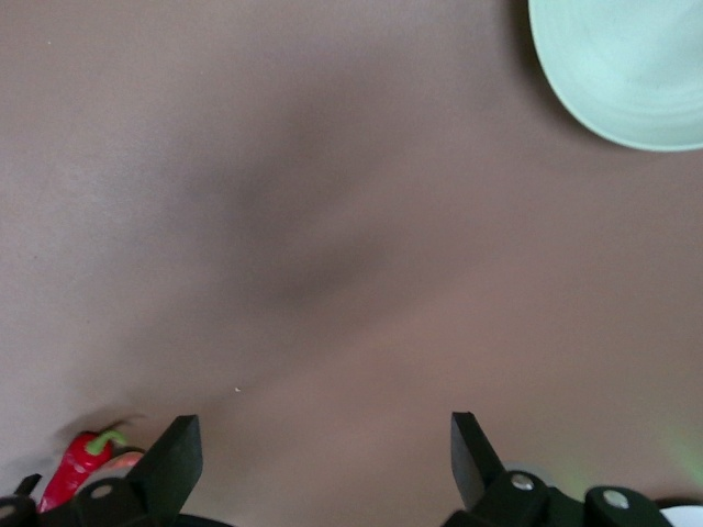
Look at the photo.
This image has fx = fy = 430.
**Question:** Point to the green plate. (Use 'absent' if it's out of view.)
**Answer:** (626,65)

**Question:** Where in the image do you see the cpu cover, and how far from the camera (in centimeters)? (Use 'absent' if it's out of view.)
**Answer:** absent

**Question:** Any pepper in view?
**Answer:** yes

